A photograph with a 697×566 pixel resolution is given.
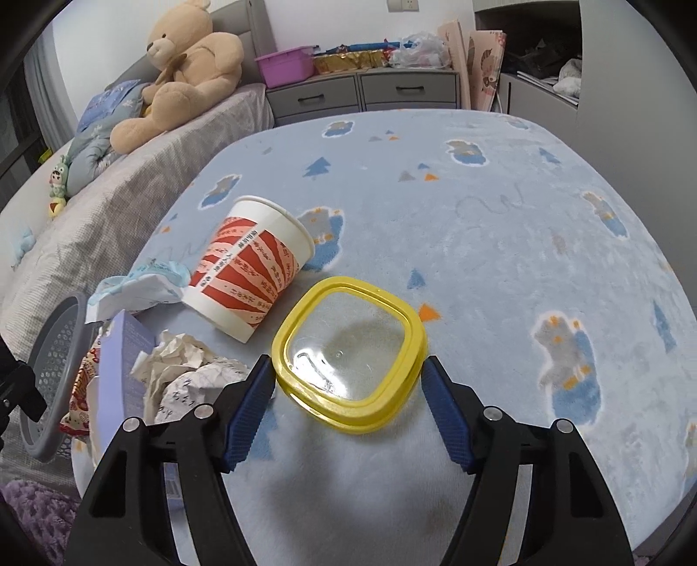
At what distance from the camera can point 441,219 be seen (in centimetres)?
21.9

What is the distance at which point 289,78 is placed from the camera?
95.6 centimetres

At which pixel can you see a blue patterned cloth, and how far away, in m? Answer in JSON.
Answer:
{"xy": [479, 218], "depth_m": 0.215}

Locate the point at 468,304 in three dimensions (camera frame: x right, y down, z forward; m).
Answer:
(0.079, 0.009, 0.165)

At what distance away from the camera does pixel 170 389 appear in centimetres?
11.8

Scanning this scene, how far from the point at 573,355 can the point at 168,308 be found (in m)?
0.33

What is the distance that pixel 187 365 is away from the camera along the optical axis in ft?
0.45

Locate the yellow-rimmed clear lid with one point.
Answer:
(349,348)

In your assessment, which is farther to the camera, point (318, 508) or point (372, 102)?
point (372, 102)

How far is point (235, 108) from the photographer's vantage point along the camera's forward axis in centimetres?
82.4

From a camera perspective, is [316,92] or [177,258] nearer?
[177,258]

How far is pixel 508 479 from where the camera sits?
0.04m

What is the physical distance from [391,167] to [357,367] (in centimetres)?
25.3

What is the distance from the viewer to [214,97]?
0.75 meters

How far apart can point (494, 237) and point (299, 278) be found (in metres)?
0.17

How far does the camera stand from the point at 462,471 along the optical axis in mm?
106

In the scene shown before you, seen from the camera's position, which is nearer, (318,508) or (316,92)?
(318,508)

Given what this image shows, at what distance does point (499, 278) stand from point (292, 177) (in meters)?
0.26

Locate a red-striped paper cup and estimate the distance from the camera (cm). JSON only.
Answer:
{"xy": [253, 270], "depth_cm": 15.0}

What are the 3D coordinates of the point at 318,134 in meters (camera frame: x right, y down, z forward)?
(-0.052, -0.270, 0.401)
